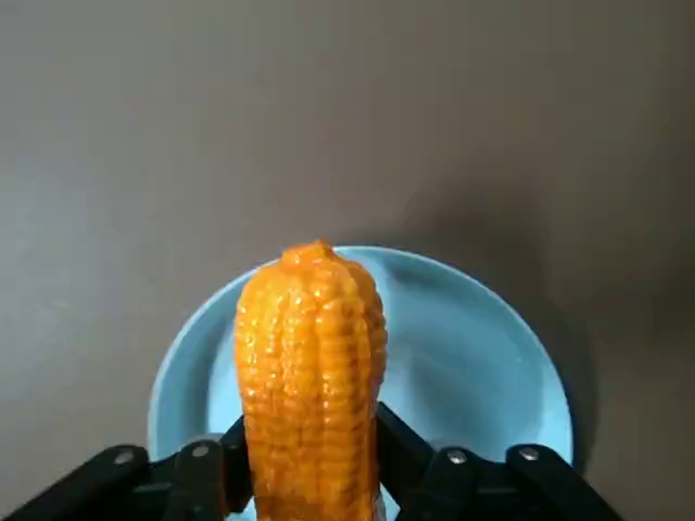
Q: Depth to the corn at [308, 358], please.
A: That's 10.1 centimetres.
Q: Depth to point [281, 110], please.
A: That's 19.3 centimetres.
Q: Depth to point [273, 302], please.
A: That's 10.5 centimetres.
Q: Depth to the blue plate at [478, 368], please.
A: That's 20.2 centimetres.
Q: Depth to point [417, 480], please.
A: That's 9.8 centimetres.
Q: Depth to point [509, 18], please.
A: That's 18.0 centimetres.
